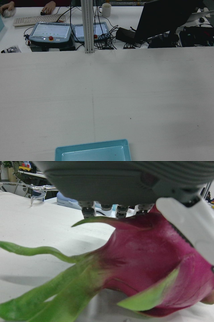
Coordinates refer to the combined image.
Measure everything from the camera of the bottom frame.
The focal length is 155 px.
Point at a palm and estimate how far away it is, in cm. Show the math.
Location: (133, 181)
Endpoints: (51, 183), (207, 183)
Apparent size = 207 - 51 = 156 px
Real size: about 7.9 cm
Depth = focal length * real size / apparent size = 155 * 7.9 / 156 = 7.8 cm
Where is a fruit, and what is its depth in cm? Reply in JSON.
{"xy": [150, 275], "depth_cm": 12.5}
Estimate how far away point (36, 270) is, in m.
0.191
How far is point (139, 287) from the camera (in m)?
0.131
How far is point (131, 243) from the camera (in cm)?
13.3
